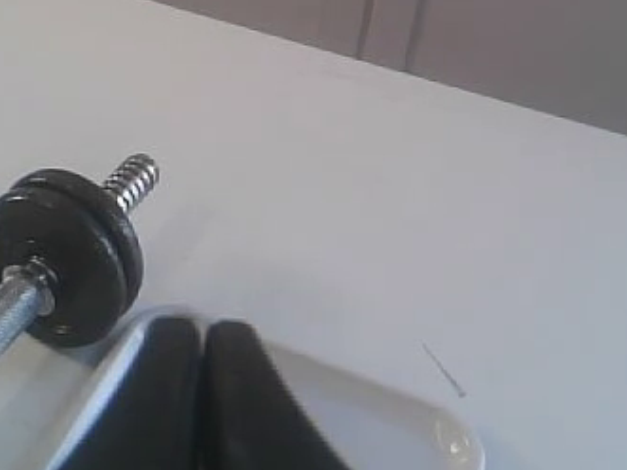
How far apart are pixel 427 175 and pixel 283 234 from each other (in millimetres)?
114

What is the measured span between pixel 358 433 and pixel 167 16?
39.3 centimetres

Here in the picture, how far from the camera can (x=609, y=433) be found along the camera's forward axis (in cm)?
50.6

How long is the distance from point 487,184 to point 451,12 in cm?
47.8

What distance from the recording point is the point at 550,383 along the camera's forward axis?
52.2cm

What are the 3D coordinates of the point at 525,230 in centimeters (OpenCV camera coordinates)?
(12.9, -0.4, 60.2)

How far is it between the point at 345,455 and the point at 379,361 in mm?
61

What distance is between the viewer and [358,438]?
1.591ft

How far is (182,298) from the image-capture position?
53.1 cm

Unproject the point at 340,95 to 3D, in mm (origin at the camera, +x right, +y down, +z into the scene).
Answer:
(20, -101, 681)

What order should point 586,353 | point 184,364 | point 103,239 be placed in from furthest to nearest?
point 586,353, point 103,239, point 184,364

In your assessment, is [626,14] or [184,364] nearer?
[184,364]

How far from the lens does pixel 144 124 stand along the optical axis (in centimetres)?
63.4

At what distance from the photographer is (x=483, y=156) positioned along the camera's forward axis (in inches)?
25.48

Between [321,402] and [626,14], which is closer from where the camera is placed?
[321,402]

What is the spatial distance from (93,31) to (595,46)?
1.814 ft

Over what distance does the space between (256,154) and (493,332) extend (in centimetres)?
19.1

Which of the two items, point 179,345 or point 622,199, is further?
point 622,199

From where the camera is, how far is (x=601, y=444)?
0.50 metres

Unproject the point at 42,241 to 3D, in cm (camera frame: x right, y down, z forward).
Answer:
(-12.9, 0.4, 43.7)

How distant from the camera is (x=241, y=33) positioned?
726mm

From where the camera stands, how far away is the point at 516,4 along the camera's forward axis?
3.322 ft

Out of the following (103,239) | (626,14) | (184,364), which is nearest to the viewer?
(184,364)
